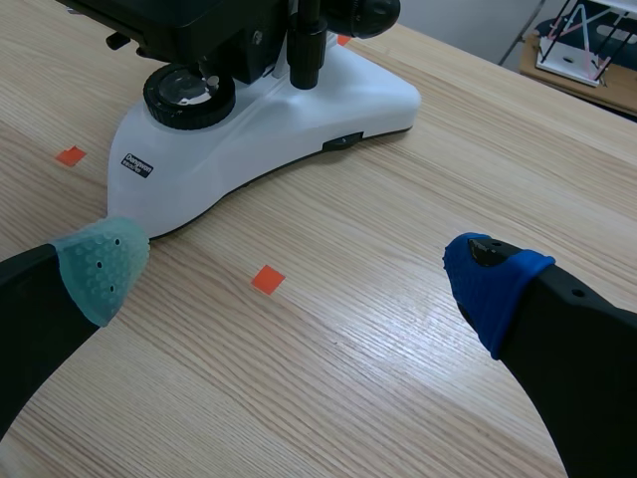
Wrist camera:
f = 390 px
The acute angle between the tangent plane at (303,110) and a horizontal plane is 28°.
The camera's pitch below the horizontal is 58°.
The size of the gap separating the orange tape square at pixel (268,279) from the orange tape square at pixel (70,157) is 19 cm.
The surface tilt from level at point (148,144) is 32°.
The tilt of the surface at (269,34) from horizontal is 80°.
